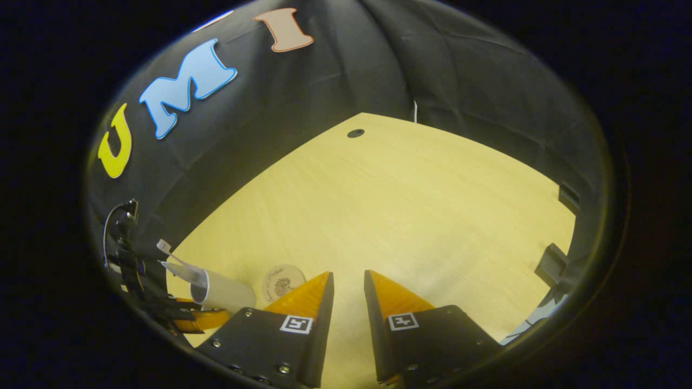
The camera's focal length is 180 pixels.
Query: I'm trying to tell which is farther from the camera, pixel (390, 119) or pixel (443, 262).
[A] pixel (443, 262)
[B] pixel (390, 119)
Result: [B]
Query: Estimate the distance from the camera to pixel (370, 189).
[A] 20.0 cm
[B] 31.3 cm
Result: [B]
Query: Could you estimate how far pixel (441, 148) is from the camera?
[A] 18.2 cm
[B] 31.7 cm
Result: [B]
Query: Which has the larger depth value, pixel (285, 104) or pixel (478, 231)?
[A] pixel (285, 104)
[B] pixel (478, 231)
Result: [A]
Query: depth of pixel (331, 181)
[A] 25.1 cm
[B] 36.5 cm
[C] 17.3 cm
Result: [B]
